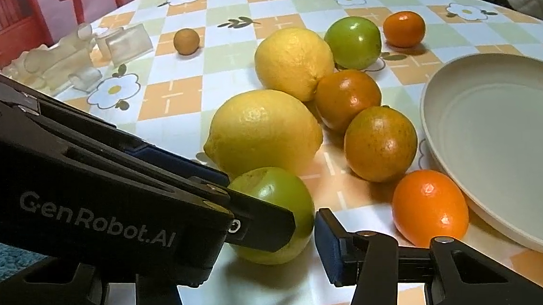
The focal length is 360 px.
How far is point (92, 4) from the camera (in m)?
0.899
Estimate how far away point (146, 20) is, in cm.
44.6
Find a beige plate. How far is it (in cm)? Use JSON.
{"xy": [540, 153], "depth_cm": 19.9}
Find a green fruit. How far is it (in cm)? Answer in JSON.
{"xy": [353, 39], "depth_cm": 27.6}
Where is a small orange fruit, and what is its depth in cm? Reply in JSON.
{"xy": [430, 206], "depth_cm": 15.9}
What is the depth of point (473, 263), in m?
0.075
